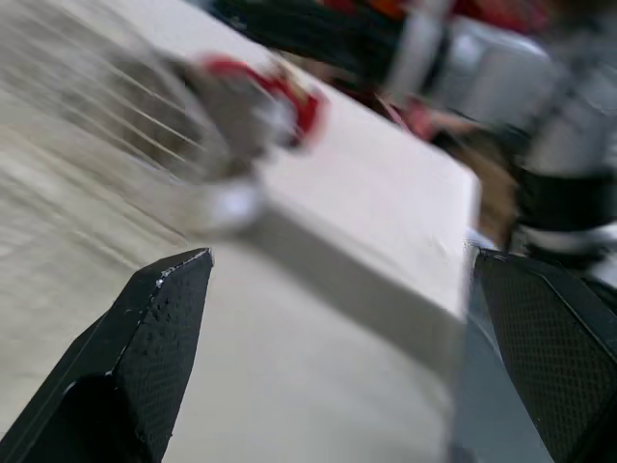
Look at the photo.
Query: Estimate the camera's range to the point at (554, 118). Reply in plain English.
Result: The point at (554, 118) has a depth from the camera of 22.0cm.
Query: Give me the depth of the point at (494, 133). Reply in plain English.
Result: Measured from the camera, the point at (494, 133) is 23.5cm away.
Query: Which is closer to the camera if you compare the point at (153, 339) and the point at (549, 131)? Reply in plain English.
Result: Of the two, the point at (153, 339) and the point at (549, 131), the one nearest the camera is the point at (153, 339).
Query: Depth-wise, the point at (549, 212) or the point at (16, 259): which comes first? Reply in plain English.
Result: Between the point at (549, 212) and the point at (16, 259), the one that comes first in depth is the point at (16, 259).
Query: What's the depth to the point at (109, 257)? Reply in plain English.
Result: The point at (109, 257) sits 22.8cm from the camera.
